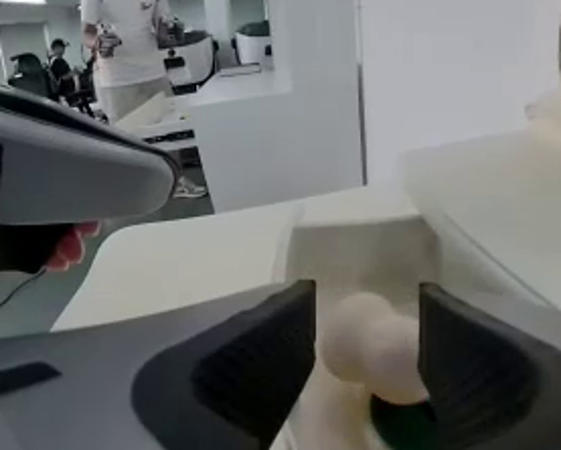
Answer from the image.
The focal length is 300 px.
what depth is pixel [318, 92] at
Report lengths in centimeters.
95.2 centimeters

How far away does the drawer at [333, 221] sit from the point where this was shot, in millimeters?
197 millimeters

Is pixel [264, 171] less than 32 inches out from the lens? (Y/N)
N

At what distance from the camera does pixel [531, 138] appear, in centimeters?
18.3 centimeters

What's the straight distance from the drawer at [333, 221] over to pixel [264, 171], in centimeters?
92.9 centimeters

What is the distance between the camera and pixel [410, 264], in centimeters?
19.9 centimeters

